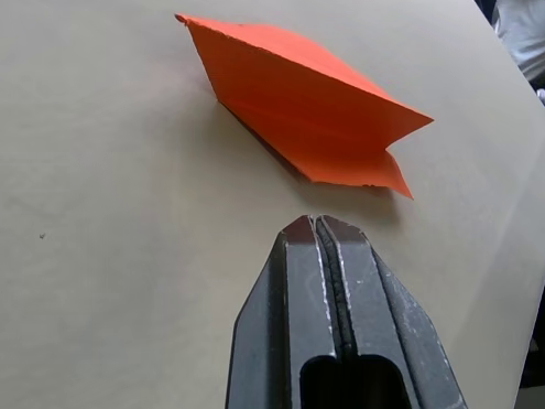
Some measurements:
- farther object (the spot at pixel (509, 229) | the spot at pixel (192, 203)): The spot at pixel (509, 229).
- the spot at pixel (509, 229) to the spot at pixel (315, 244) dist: 32.1 centimeters.
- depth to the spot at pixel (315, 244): 7.6 centimeters.
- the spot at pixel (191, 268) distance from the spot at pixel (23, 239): 5.5 centimeters.
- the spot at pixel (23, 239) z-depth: 13.4 centimeters.
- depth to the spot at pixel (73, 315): 13.2 centimeters.
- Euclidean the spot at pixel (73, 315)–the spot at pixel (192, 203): 6.1 centimeters.
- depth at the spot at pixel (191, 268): 16.2 centimeters.
